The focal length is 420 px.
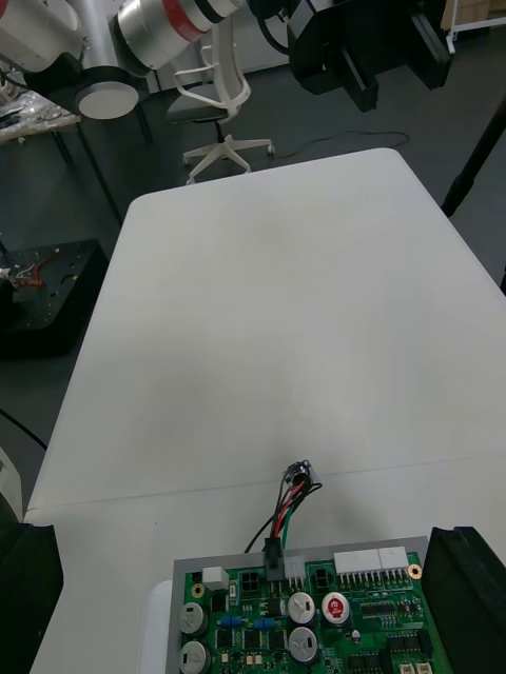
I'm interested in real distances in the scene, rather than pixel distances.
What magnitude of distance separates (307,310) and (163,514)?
0.391 metres

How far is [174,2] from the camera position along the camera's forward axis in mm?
423

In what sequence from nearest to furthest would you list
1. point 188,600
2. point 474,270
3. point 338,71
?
point 188,600 → point 338,71 → point 474,270

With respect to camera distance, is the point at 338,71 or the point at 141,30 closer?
the point at 338,71

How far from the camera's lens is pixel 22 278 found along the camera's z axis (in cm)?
197.4

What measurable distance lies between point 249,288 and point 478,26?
14.236ft

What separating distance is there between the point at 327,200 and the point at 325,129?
2.560m

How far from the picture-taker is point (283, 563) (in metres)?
0.297

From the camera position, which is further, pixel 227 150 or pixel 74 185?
pixel 74 185

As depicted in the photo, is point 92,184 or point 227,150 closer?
point 227,150

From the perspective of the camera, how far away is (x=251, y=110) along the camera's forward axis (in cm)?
373.6

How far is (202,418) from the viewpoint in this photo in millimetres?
596

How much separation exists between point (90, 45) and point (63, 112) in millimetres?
2076

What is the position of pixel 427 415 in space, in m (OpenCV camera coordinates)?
(0.232, 0.100, 0.532)

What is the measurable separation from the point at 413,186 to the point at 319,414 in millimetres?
639

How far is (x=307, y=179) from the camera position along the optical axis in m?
1.048

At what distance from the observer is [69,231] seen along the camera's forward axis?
270.6cm

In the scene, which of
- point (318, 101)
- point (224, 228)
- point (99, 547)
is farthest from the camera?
point (318, 101)

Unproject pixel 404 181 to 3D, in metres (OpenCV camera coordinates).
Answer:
(0.362, -0.362, 0.950)

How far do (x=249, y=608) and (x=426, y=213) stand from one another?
802mm

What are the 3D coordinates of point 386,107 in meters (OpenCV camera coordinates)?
(1.080, -1.791, 3.188)

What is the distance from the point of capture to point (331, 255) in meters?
0.802

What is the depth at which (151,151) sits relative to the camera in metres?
3.455
